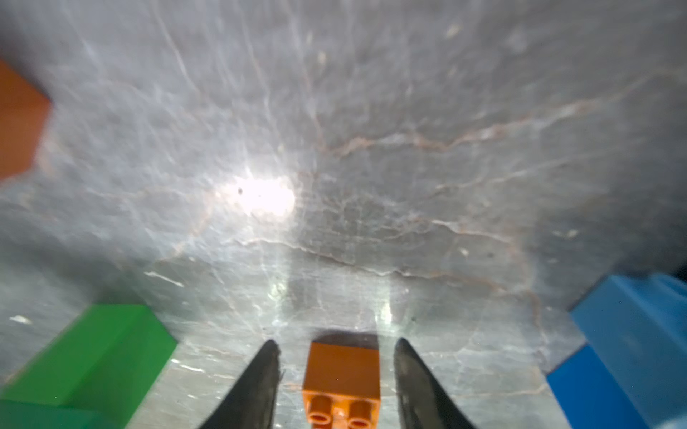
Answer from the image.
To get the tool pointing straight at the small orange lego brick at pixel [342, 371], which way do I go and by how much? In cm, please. 0.2 cm right; 1.3 cm down
